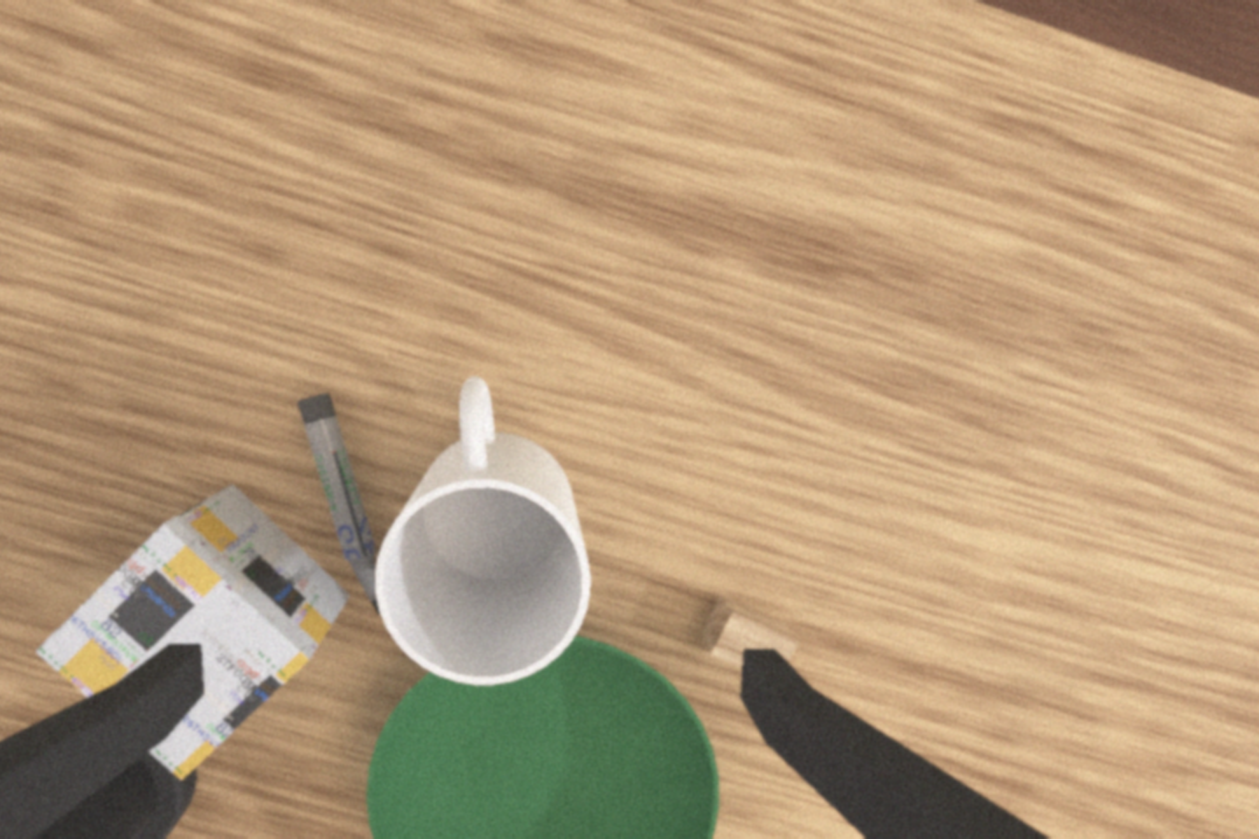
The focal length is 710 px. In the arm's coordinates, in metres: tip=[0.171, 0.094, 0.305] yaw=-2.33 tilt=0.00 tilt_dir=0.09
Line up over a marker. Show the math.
Marker: at (341, 488)
Spot straight below the gripper: (508, 445)
Error right in the picture ≈ -0.090 m
Error up in the picture ≈ -0.023 m
Picture right, in the arm's axes = (cos(yaw), sin(yaw)) = (cos(-2.33), sin(-2.33)) = (-0.688, -0.725)
Picture up, in the arm's axes = (-sin(yaw), cos(yaw)) = (0.725, -0.688)
Move = error right × picture right + error up × picture up = -0.090 × (-0.688, -0.725) + (-0.023) × (0.725, -0.688) = (0.045, 0.081) m
Target = tip + move = (0.171, 0.094) + (0.045, 0.081) = (0.216, 0.175) m
Distance to move = √(0.045² + 0.081²) = 0.093 m
Lined up to begin with (within 0.02 m)? 0.093 ≥ 0.02, so no
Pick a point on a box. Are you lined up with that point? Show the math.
Box: at (214, 602)
Spot straight below the gripper: (508, 445)
Error right in the picture ≈ -0.134 m
Error up in the picture ≈ -0.062 m
Picture right, in the arm's axes = (cos(yaw), sin(yaw)) = (cos(-2.33), sin(-2.33)) = (-0.688, -0.725)
Picture up, in the arm's axes = (-sin(yaw), cos(yaw)) = (0.725, -0.688)
Move = error right × picture right + error up × picture up = -0.134 × (-0.688, -0.725) + (-0.062) × (0.725, -0.688) = (0.047, 0.140) m
Target = tip + move = (0.171, 0.094) + (0.047, 0.140) = (0.218, 0.234) m
Distance to move = √(0.047² + 0.140²) = 0.148 m
Lined up (within 0.02 m)? 0.148 ≥ 0.02, so no
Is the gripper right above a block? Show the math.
Block: at (744, 631)
Spot straight below the gripper: (508, 445)
Error right in the picture ≈ 0.130 m
Error up in the picture ≈ -0.100 m
Picture right, in the arm's axes = (cos(yaw), sin(yaw)) = (cos(-2.33), sin(-2.33)) = (-0.688, -0.725)
Picture up, in the arm's axes = (-sin(yaw), cos(yaw)) = (0.725, -0.688)
Move = error right × picture right + error up × picture up = 0.130 × (-0.688, -0.725) + (-0.100) × (0.725, -0.688) = (-0.162, -0.025) m
Target = tip + move = (0.171, 0.094) + (-0.162, -0.025) = (0.009, 0.069) m
Distance to move = √((-0.162)² + (-0.025)²) = 0.164 m
Lined up (within 0.02 m)? 0.164 ≥ 0.02, so no
